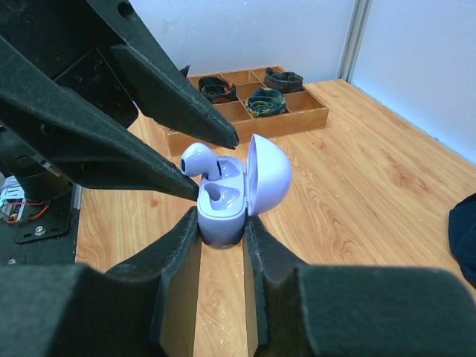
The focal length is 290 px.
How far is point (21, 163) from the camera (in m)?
0.384
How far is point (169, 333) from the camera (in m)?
0.070
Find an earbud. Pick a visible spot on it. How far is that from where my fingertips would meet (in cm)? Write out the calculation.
Where the fingertips would meet: pixel (223, 214), depth ≈ 14.9 cm
Earbud: pixel (198, 160), depth ≈ 12.7 cm
Forward = object depth - fingertip depth = 12.7 - 14.9 = -2.2 cm
Right of the fingertips ≈ -1.0 cm
Down from the fingertips ≈ -2.7 cm
Straight-line distance = √(forward² + right² + down²) = √((-2.2)² + (-1.0)² + (-2.7)²) = 3.6 cm
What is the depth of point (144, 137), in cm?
61.8
